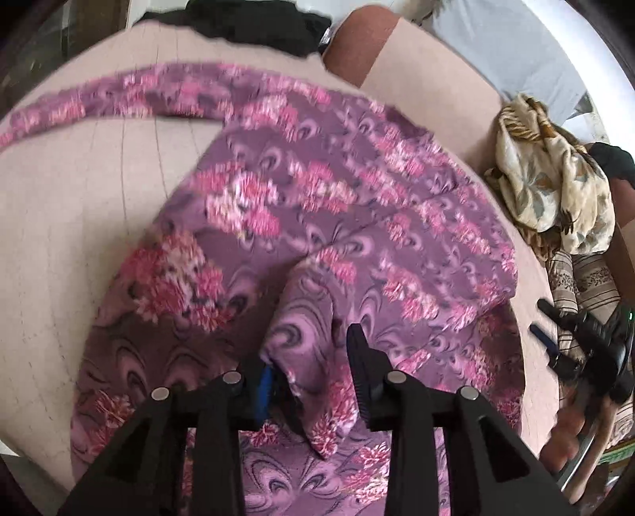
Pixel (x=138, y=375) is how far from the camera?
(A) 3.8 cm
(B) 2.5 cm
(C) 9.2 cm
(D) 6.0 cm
(C)
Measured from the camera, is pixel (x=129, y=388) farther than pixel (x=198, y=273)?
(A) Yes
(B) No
(B)
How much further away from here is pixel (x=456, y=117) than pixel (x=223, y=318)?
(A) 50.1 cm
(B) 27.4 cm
(B)
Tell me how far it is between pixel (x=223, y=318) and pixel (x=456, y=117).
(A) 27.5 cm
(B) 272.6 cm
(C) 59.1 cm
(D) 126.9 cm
(C)
